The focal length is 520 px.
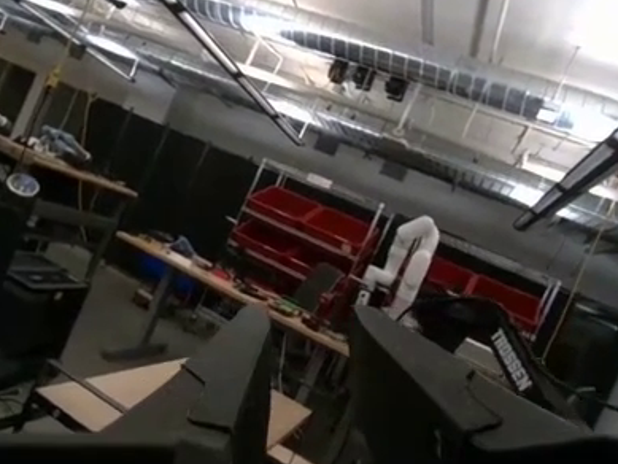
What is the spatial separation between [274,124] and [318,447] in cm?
304.7

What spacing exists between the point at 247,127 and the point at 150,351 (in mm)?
2428

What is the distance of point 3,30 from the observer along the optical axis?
197.30 inches

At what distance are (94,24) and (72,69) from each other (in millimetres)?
500

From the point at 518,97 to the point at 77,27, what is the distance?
13.549 feet

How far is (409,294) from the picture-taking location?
2803mm

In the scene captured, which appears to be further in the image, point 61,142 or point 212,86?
point 212,86

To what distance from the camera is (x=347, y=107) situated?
4.717m

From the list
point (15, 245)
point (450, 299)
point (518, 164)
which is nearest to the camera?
point (450, 299)

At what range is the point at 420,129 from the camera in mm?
4561

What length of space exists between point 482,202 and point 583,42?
1.822m

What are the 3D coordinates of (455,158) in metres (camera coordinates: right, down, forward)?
(1.232, -0.627, 4.510)

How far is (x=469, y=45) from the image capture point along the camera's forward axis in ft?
11.997

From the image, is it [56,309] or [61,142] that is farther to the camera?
[61,142]

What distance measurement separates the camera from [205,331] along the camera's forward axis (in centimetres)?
444.7

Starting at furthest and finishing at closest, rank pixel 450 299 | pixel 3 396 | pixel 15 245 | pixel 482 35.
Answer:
pixel 482 35
pixel 3 396
pixel 15 245
pixel 450 299

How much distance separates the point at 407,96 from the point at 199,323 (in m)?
2.638

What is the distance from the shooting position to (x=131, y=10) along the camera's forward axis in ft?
16.294

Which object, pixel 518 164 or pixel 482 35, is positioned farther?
pixel 518 164

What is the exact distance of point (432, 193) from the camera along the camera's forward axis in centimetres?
483.0

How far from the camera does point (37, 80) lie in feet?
15.660

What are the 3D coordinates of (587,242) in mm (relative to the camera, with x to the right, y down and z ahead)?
(2396, 93, 4650)

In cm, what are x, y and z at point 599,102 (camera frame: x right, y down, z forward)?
(182.2, -81.5, 339.9)
